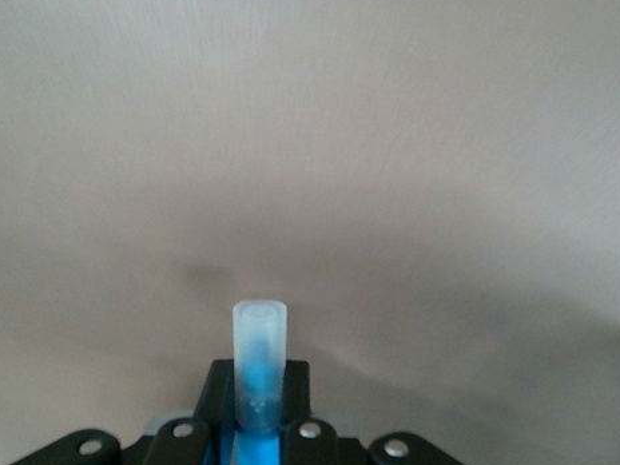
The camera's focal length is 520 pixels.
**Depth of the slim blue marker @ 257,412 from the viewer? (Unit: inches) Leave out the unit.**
5.8

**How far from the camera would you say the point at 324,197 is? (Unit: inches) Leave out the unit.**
6.9

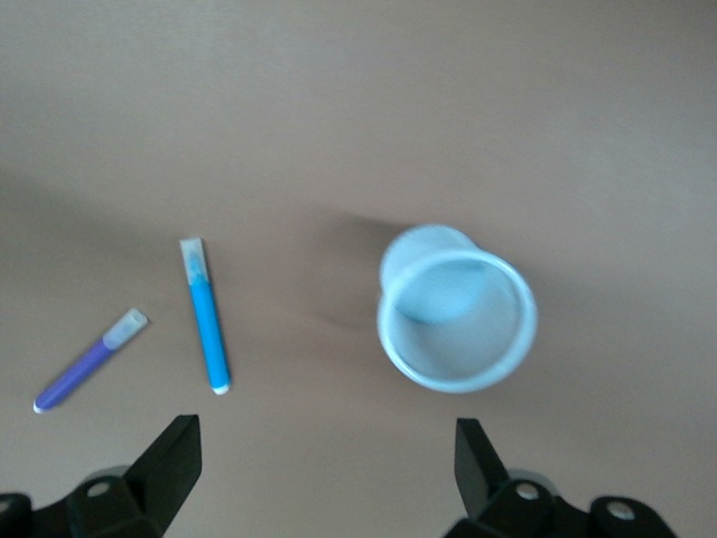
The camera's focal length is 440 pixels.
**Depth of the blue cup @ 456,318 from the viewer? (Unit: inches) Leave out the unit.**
13.8

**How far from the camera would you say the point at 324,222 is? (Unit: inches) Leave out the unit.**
13.2

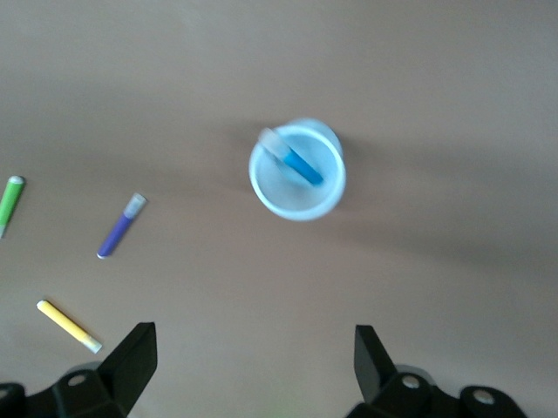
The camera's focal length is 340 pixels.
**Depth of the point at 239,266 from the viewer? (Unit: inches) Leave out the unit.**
19.2

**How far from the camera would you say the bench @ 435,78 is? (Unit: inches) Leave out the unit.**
14.0

